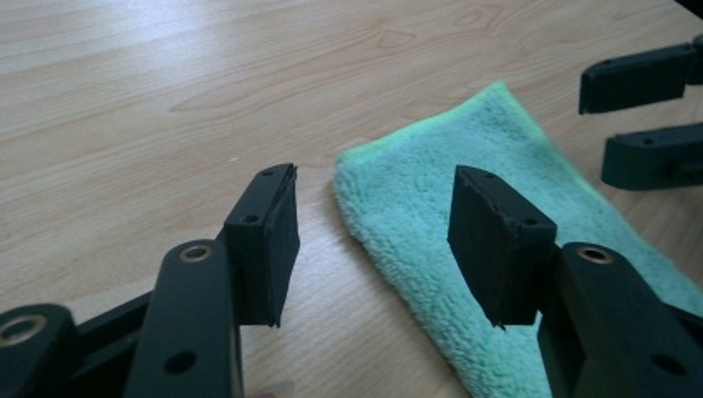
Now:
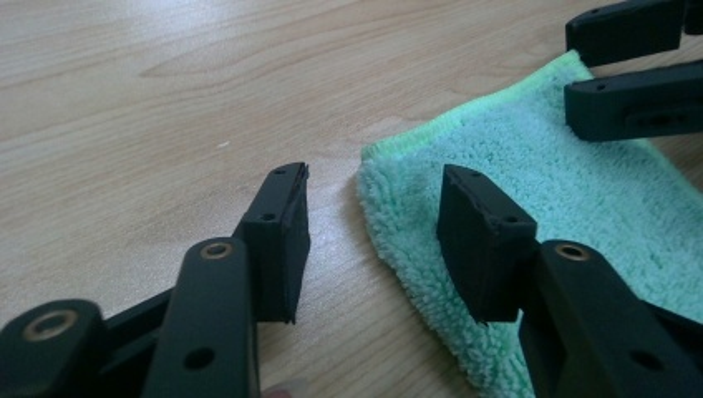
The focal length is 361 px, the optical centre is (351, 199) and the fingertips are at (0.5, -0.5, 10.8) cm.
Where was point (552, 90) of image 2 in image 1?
[483, 111]
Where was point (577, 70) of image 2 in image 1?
[504, 95]
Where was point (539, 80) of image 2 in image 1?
[474, 104]
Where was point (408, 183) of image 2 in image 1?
[369, 180]
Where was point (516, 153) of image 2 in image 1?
[453, 159]
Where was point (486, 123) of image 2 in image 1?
[429, 138]
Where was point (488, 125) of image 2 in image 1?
[430, 139]
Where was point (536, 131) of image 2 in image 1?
[468, 144]
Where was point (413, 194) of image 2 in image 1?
[373, 187]
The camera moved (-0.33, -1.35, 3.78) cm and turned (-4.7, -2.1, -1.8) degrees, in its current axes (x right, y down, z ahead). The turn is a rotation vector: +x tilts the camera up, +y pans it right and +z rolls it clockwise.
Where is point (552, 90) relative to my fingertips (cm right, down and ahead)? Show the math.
Same point in image 1: (483, 111)
Lens distortion: small
Corrected for the turn = (483, 111) rotated by (4.7, 2.1, 1.8) degrees = (505, 82)
Disparity in x = 505 - 552 = -47 px
Pixels from centre = 505 - 351 = 154 px
Depth = (focal length × move right - pixels from centre × move ahead) / disparity = (361 × (-0.33) - 154 × 3.78) / (-47) = (-119.13 - 582.12) / (-47) = -701.25 / (-47) = 14.9 cm
Right of the camera = (x - centre x) × depth / focal length = (552 - 351) × 14.9 / 361 = 8.3 cm
Down from the camera = (y - centre y) × depth / focal length = (90 - 199) × 14.9 / 361 = -4.5 cm
From the fingertips = (right, down, depth) - fingertips = (8.3, -4.5, 14.9) - (0.5, -0.5, 10.8) = (7.8, -4.0, 4.1) cm
Between the fingers? no
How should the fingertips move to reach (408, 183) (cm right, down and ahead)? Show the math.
Same point in image 1: (369, 180)
Lens distortion: small
Corrected for the turn = (369, 180) rotated by (4.7, 2.1, 1.8) degrees = (384, 151)
Disparity in y = 151 - 183 = -32 px
Pixels from centre = 151 - 199 = -48 px
Depth = (focal length × move down - pixels from centre × move ahead) / disparity = (361 × (-1.35) - (-48) × 3.78) / (-32) = (-487.35 - (-181.44)) / (-32) = -305.91 / (-32) = 9.6 cm
Right of the camera = (x - centre x) × depth / focal length = (408 - 351) × 9.6 / 361 = 1.5 cm
Down from the camera = (y - centre y) × depth / focal length = (183 - 199) × 9.6 / 361 = -0.4 cm
From the fingertips = (right, down, depth) - fingertips = (1.5, -0.4, 9.6) - (0.5, -0.5, 10.8) = (1.0, 0.1, -1.2) cm
Between the fingers? yes
